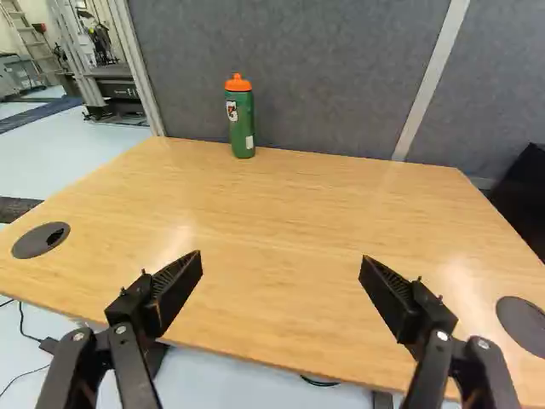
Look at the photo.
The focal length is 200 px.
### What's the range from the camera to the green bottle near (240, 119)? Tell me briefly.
55.6cm.

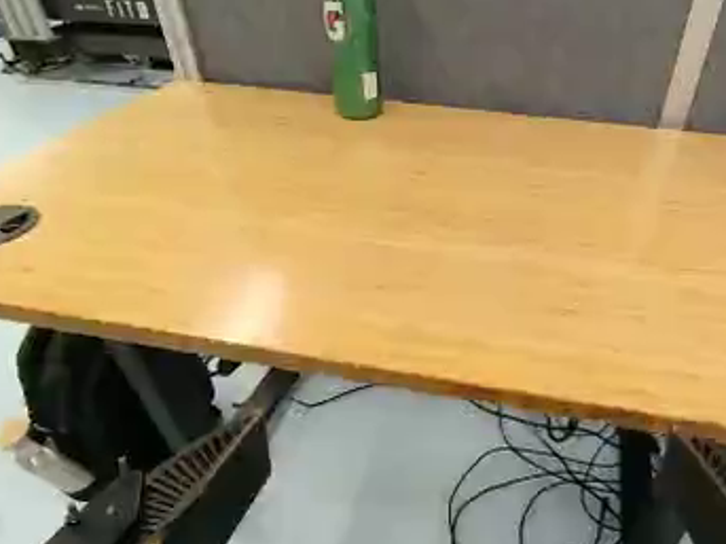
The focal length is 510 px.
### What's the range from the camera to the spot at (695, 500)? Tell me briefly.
13.5cm.

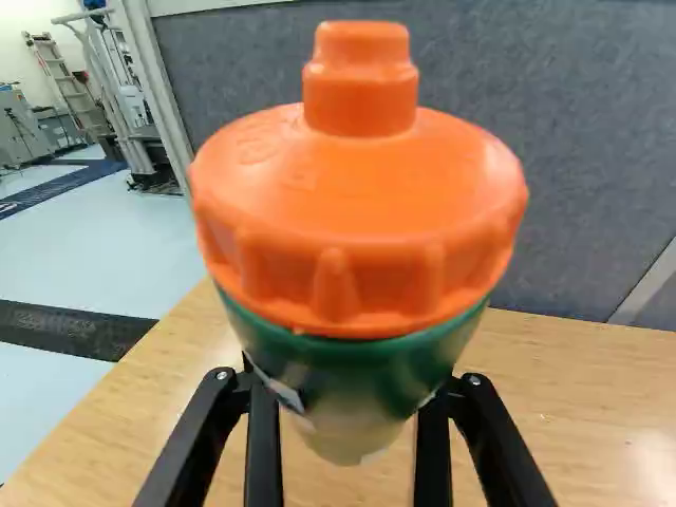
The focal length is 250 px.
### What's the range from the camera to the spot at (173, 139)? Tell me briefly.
43.7cm.

